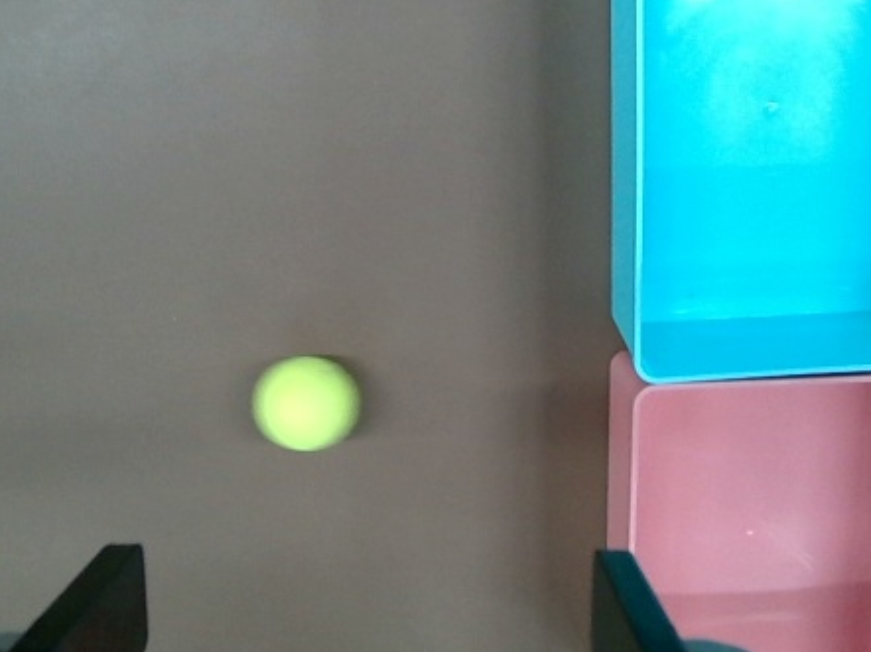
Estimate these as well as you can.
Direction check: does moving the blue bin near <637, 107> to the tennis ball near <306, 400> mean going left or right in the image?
left
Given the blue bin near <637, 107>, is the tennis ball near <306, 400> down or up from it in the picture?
down
